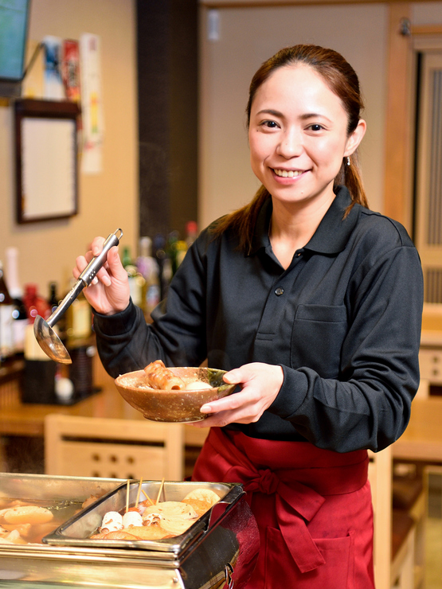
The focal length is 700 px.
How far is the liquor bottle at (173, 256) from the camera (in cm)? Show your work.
Endpoints: (173, 230), (171, 276)
True size ≈ 22.8 cm
Apparent size = √((173 - 171)² + (276 - 230)²) = 46 px
Distance = focal length · true size / apparent size = 700 · 22.8 / 46 = 347.0 cm
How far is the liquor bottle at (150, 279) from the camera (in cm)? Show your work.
Endpoints: (142, 236), (154, 308)
True size ≈ 32.4 cm
Apparent size = √((154 - 142)² + (308 - 236)²) = 73 px
Distance = focal length · true size / apparent size = 700 · 32.4 / 73 = 310.7 cm
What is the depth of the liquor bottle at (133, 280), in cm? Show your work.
Endpoints: (126, 246), (142, 307)
True size ≈ 27.0 cm
Apparent size = √((142 - 126)² + (307 - 246)²) = 63 px
Distance = focal length · true size / apparent size = 700 · 27.0 / 63 = 300.0 cm
